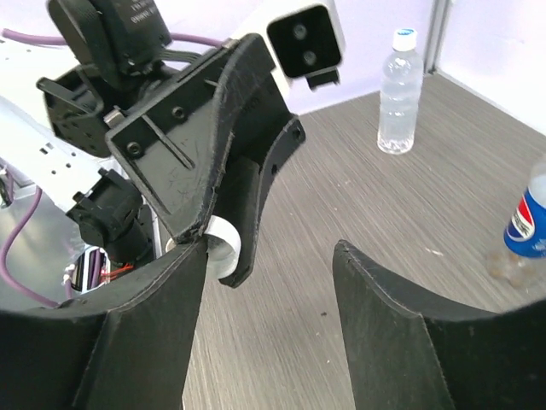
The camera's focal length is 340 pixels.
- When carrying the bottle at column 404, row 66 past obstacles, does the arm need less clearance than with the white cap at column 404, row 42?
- no
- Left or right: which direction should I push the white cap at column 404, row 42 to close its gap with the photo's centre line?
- left
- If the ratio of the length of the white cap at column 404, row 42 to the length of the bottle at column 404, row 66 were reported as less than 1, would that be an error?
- no
